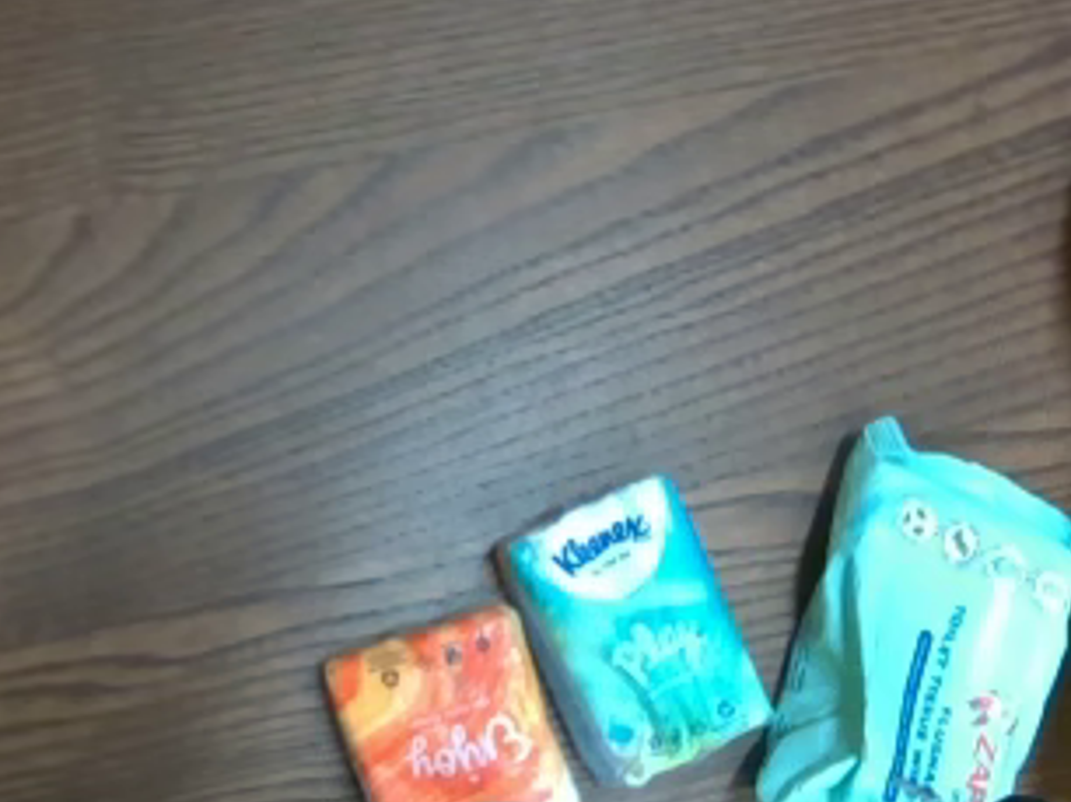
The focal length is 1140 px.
- Regardless of distance from the camera, which is larger, the teal wipes pack located at (929,646) or the teal tissue pack located at (610,576)?
= teal wipes pack
- From the camera's view, does the orange tissue pack located at (439,695) sit to the right or to the left of the teal wipes pack located at (929,646)?
= left
- From the camera's view, to reach the teal wipes pack located at (929,646), which way must the teal tissue pack located at (610,576) travel horizontally?
= right
